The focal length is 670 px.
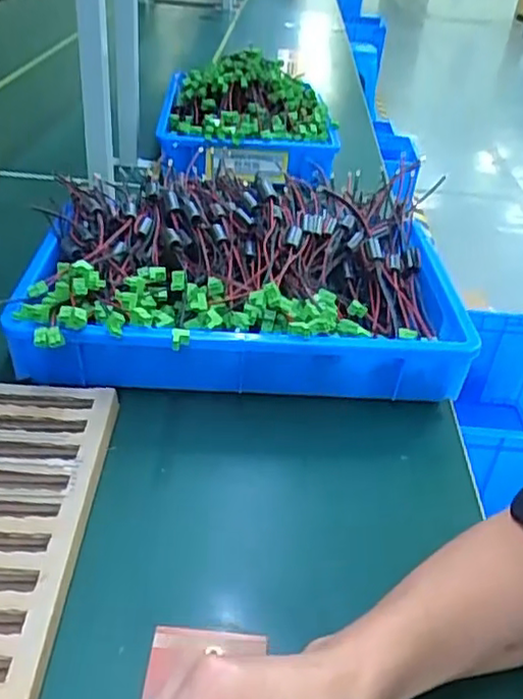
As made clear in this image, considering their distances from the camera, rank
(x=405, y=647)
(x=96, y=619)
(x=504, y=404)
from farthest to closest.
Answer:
(x=504, y=404) > (x=96, y=619) > (x=405, y=647)

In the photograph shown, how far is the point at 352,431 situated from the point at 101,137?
596 mm

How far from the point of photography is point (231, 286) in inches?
24.72

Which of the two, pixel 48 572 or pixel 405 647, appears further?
pixel 48 572

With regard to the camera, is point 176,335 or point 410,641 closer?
point 410,641

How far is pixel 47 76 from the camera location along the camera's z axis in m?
1.055

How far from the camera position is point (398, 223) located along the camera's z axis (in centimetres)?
79.4

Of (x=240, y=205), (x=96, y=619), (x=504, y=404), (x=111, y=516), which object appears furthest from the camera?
(x=504, y=404)

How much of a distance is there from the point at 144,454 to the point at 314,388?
171mm

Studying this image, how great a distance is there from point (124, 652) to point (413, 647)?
184 millimetres

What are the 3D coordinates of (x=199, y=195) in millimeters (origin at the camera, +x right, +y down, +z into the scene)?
(-69, -170, 750)

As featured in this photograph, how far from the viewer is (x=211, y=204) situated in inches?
29.12

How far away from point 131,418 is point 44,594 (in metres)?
0.205

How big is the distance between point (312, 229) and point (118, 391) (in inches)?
10.81

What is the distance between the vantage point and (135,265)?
66.1 centimetres

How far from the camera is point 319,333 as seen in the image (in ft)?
1.950

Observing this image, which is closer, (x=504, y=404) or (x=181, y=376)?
(x=181, y=376)

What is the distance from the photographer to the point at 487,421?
1.411m

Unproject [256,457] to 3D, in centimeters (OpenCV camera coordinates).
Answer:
(-0.5, 9.5, 59.1)

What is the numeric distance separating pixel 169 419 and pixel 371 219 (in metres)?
0.357

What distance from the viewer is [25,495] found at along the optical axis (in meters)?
0.496

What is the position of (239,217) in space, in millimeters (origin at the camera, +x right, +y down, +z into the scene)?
(-24, -137, 710)

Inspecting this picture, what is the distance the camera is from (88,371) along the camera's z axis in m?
0.608
